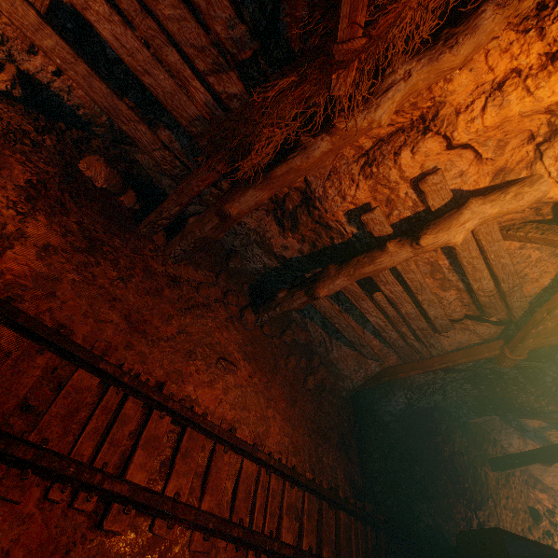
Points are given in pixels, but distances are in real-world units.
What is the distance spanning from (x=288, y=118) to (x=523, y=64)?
1778 mm

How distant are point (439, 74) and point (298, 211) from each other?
2.08 metres

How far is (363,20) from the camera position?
208cm

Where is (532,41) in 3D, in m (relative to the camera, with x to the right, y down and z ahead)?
(1.75, -1.64, 2.11)

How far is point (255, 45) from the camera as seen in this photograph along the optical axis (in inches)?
97.8

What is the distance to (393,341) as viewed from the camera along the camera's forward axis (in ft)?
16.9

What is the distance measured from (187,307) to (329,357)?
10.2ft

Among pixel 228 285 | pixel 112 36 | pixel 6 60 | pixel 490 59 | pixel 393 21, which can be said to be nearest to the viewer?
pixel 393 21

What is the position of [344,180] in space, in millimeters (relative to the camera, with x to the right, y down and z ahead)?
(759, -1143, 3490)

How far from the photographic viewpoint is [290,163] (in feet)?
9.32

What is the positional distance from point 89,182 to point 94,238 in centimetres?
76

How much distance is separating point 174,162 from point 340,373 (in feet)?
14.9

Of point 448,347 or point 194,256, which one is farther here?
point 448,347

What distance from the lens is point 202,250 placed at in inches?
174

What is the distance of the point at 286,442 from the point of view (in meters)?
4.01

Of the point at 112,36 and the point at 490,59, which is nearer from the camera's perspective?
the point at 490,59

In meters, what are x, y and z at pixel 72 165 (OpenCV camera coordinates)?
(-2.27, -1.24, 3.21)

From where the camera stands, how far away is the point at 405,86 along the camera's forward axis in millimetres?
2408

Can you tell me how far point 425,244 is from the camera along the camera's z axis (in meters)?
3.29

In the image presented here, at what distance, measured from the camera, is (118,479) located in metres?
2.30

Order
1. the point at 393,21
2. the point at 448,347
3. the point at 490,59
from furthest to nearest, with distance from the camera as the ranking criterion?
the point at 448,347 → the point at 490,59 → the point at 393,21

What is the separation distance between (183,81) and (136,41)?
453mm

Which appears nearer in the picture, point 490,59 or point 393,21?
point 393,21
